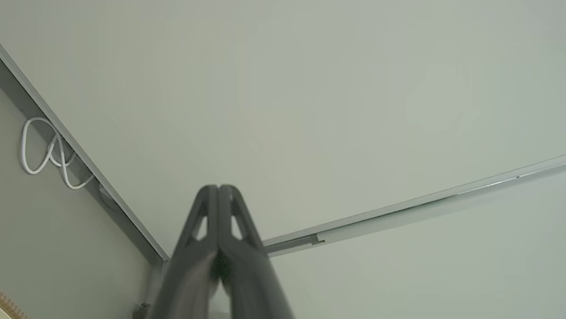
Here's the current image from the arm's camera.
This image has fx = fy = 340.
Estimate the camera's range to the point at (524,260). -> about 1.040 m
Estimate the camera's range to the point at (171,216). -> about 0.839 m
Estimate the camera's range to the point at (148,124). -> about 0.691 m
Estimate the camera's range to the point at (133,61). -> about 0.616 m
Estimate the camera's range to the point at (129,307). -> about 0.788 m
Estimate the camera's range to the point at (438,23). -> about 0.656 m
